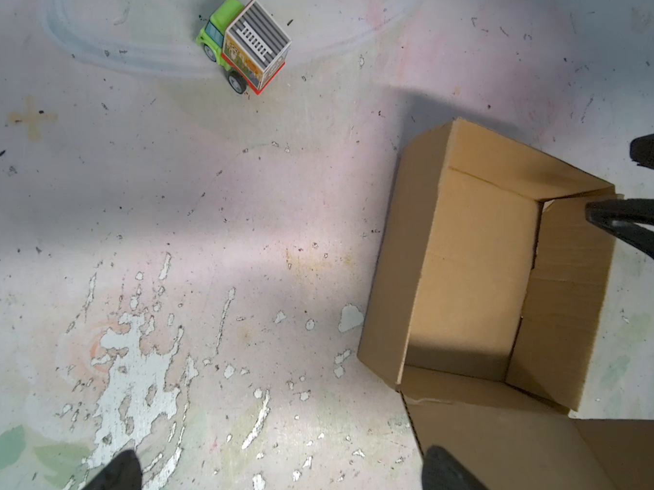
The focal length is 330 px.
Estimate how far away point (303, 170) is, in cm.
23.1
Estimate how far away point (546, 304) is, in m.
0.27
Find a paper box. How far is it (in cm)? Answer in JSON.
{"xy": [487, 297], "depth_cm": 27.4}
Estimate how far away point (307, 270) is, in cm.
23.4
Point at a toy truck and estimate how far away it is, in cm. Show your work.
Position in the image: (241, 38)
Edges: (221, 66), (272, 20)
Size in pixels = √((272 − 221)² + (66 − 20)²) = 69 px
Physical size ≈ 4.0 cm
Distance from the camera = focal length × physical size ÷ size in pixels = 330 × 4.0 ÷ 69 = 19.1 cm
